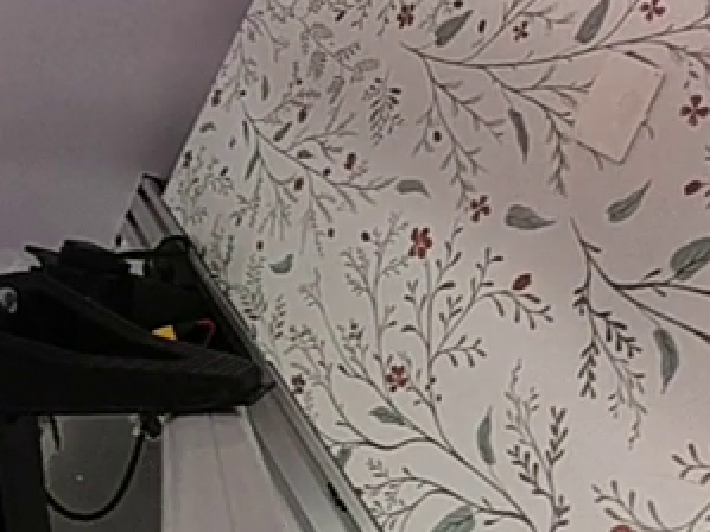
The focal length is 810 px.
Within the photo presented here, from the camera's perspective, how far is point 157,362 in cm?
14.7

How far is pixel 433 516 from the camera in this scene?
402 millimetres

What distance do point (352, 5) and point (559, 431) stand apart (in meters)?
0.35

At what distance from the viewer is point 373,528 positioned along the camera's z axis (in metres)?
0.43

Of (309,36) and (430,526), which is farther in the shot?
(309,36)

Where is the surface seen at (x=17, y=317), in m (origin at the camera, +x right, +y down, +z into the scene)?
(-0.076, 0.011, 0.171)

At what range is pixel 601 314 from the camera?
0.36 metres

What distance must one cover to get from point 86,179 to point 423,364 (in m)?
0.49

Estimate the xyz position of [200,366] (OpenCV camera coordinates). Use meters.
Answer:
(-0.028, 0.018, 0.145)

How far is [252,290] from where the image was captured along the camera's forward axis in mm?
591

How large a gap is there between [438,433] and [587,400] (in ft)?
0.31

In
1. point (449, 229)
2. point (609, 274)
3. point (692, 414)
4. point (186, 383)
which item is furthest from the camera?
point (449, 229)

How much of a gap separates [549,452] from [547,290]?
7.7 cm

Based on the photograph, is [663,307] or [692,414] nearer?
[692,414]

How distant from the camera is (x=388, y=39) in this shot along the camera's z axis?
0.53 metres

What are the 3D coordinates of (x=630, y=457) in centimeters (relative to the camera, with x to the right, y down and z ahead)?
(11.9, 7.9, 32.7)

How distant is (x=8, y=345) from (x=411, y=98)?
39.5cm

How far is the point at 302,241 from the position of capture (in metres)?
0.55

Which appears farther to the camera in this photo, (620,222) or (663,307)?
(620,222)

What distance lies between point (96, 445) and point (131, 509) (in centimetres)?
10.9

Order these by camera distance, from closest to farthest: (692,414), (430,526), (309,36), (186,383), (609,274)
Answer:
(186,383), (692,414), (609,274), (430,526), (309,36)

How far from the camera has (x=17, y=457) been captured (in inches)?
7.29

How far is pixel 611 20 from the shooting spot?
38.8 cm
